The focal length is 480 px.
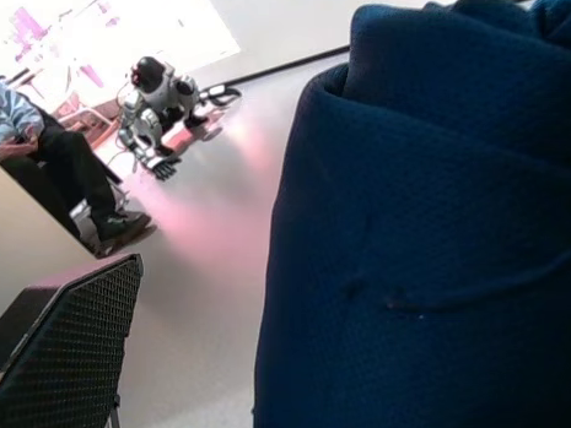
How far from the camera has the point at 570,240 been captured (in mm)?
66

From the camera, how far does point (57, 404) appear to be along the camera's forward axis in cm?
7.3

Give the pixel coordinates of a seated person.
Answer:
(32,156)

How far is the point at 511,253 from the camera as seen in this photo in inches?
2.61

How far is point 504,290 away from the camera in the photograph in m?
0.067

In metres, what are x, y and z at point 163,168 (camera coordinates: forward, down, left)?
(2.167, -0.204, 0.539)

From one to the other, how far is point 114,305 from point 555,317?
0.078m

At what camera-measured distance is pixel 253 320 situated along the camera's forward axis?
1163 millimetres

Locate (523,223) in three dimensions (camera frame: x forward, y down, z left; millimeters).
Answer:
(66, 1, -34)

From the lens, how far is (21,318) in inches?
2.96

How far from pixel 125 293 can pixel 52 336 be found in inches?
1.00

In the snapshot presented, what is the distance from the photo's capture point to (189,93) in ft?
6.930

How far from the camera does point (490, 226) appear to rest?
6.6 centimetres

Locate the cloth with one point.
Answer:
(456, 299)

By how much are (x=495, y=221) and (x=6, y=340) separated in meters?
0.072

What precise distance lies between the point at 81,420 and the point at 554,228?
0.262 feet
